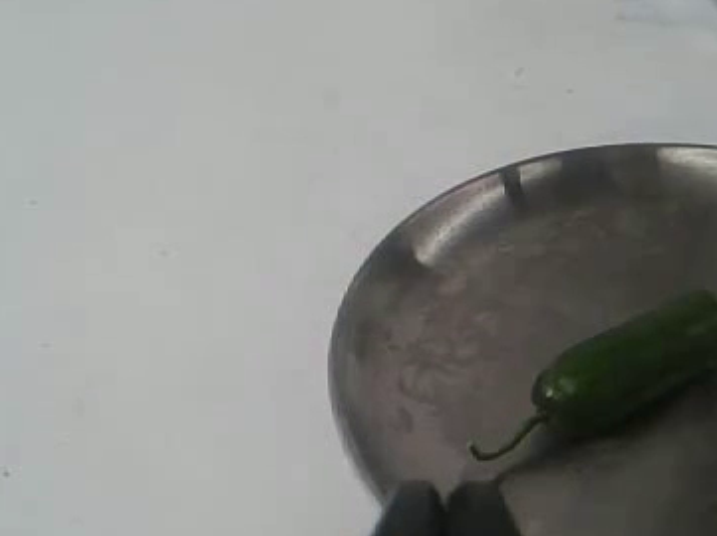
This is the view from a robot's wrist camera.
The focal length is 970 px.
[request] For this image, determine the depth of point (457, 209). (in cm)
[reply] Point (457, 209) sits about 40.3 centimetres away.
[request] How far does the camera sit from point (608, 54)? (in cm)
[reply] 54.8 centimetres from the camera.
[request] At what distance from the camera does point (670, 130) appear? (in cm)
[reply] Somewhere near 47.0 centimetres.
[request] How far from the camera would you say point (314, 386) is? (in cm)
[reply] Maybe 33.7 centimetres.
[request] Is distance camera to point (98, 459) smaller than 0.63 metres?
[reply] yes
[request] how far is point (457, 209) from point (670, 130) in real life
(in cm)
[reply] Around 13.6 centimetres.
